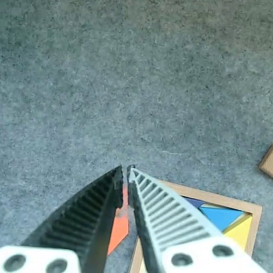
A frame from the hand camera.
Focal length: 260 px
the point at [2, 34] vs the point at [72, 226] nearer: the point at [72, 226]
larger camera distance the point at [187, 29] or the point at [151, 249]: the point at [187, 29]
the point at [134, 50] distance to camera: 276 mm
depth to the point at [85, 109]: 268 mm
lens-to-point at [37, 36] distance: 267 mm
